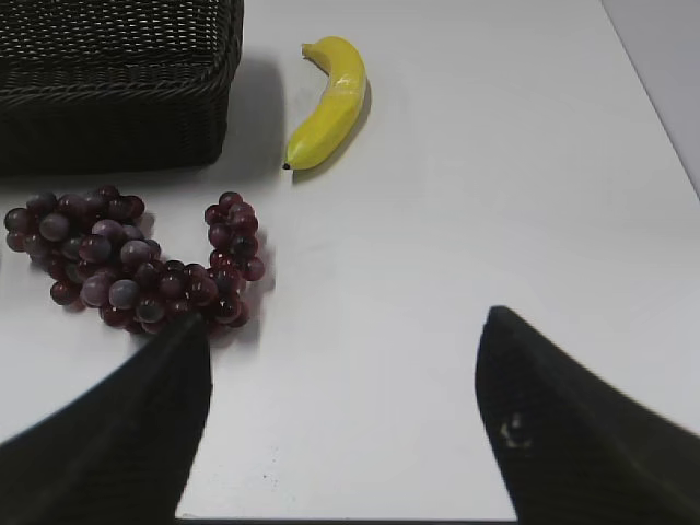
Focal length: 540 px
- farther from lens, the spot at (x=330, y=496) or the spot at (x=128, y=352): the spot at (x=128, y=352)
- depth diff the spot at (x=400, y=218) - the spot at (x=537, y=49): -13.3 cm
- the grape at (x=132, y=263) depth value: 34.4 cm
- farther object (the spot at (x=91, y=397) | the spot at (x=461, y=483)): the spot at (x=461, y=483)
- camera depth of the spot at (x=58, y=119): 38.0 cm
